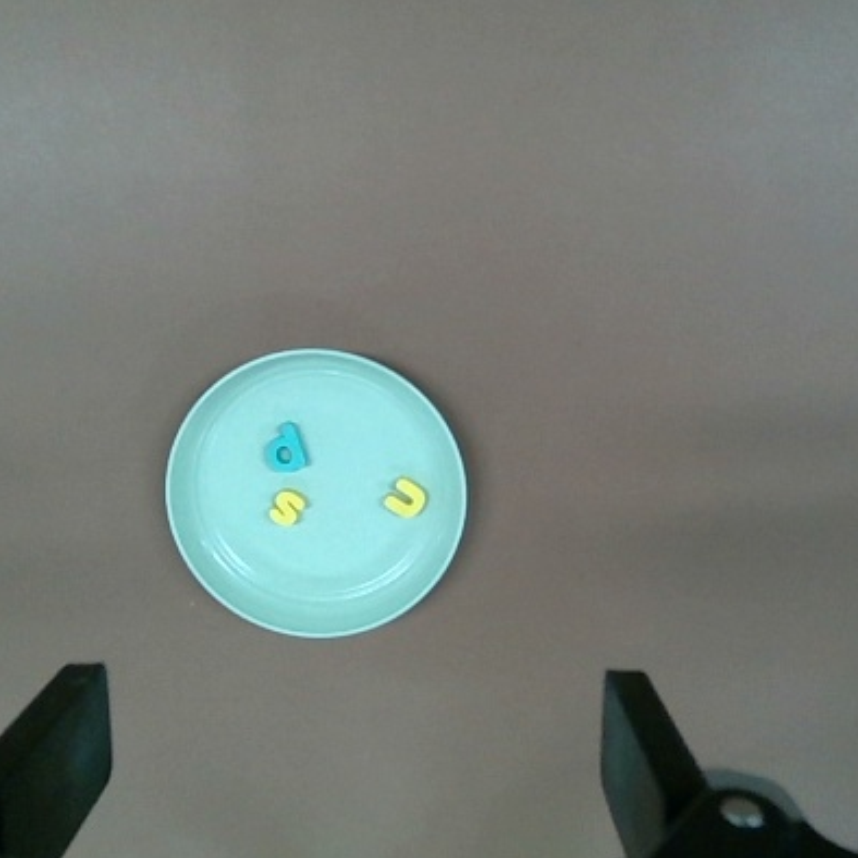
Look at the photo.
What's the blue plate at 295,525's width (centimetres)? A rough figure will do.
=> 20 centimetres
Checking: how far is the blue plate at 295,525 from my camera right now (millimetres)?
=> 581 millimetres
